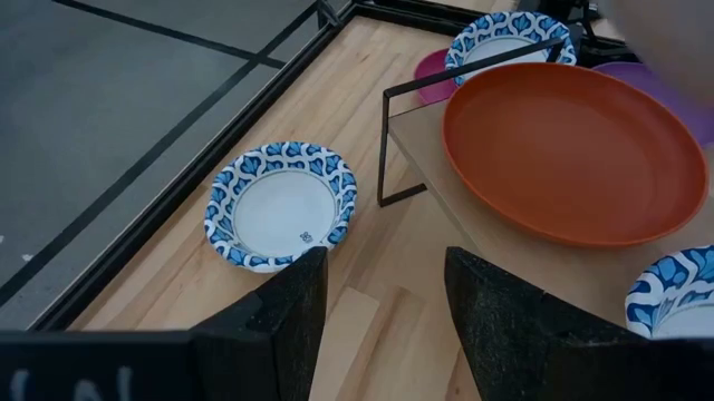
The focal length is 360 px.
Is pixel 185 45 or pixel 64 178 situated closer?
pixel 64 178

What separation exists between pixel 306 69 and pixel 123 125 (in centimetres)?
181.8

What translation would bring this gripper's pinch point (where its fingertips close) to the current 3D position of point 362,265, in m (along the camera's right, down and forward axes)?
(-0.007, 0.053, 0.316)

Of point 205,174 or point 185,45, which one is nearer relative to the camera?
point 205,174

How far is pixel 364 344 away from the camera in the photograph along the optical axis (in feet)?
1.225

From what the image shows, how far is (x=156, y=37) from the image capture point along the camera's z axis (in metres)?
2.541

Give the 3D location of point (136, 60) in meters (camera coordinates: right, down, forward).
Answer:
(-1.475, -0.955, 2.365)

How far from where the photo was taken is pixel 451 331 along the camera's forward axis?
1.248 feet

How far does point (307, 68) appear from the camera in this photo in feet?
2.155

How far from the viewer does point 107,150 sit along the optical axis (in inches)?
73.61

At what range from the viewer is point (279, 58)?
93.81 inches

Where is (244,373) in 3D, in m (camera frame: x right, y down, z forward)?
(-0.015, 0.022, 0.047)

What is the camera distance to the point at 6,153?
6.018 feet

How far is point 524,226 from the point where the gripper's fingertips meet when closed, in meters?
0.176

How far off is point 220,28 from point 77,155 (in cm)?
138.0

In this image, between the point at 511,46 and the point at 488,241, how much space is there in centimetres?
46.7

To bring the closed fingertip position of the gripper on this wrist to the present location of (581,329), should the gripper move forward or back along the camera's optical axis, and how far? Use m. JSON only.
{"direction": "back", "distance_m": 0.049}

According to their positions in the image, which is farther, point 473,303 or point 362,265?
point 362,265

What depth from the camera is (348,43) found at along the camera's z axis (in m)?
0.704

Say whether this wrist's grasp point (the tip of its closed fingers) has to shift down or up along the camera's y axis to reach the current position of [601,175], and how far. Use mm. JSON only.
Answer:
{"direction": "up", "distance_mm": 43}

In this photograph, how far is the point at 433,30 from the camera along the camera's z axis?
72.5cm

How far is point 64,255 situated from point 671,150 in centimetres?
194.5

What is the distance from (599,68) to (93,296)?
79.2 cm

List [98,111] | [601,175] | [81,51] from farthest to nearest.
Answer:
[81,51] → [98,111] → [601,175]

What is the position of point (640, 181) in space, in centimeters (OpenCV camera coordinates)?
(22.6, -1.9, 28.7)

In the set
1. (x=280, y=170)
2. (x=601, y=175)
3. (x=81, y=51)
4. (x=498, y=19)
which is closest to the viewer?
(x=601, y=175)

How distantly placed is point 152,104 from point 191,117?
0.290m
